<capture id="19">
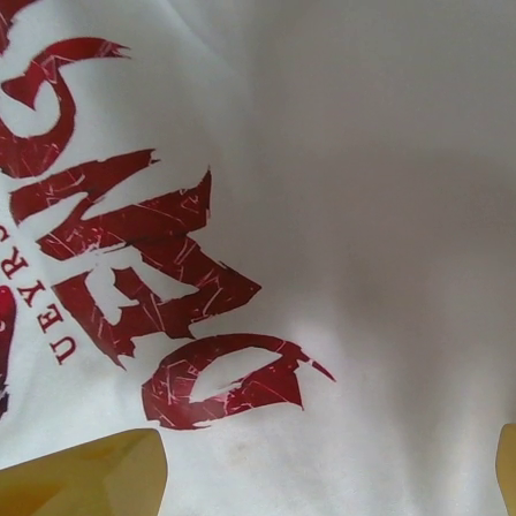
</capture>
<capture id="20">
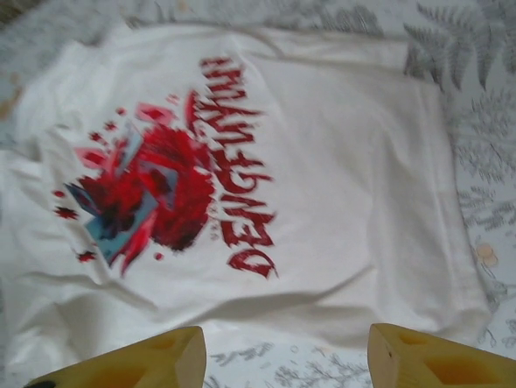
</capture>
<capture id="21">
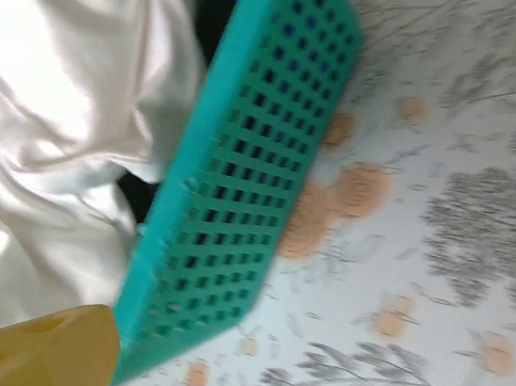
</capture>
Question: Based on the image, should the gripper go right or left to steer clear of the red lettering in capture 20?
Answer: right

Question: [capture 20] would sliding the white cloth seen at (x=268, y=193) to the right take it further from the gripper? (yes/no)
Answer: no

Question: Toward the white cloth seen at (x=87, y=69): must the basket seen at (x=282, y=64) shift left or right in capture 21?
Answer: left

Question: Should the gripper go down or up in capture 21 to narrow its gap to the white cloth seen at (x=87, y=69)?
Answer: up

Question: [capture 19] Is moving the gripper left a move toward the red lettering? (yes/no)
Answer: yes

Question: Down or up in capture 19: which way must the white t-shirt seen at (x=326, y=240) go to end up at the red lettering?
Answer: down

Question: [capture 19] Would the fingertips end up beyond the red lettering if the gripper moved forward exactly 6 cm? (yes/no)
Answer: yes

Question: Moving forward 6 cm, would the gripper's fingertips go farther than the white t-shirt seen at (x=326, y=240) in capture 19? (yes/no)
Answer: yes

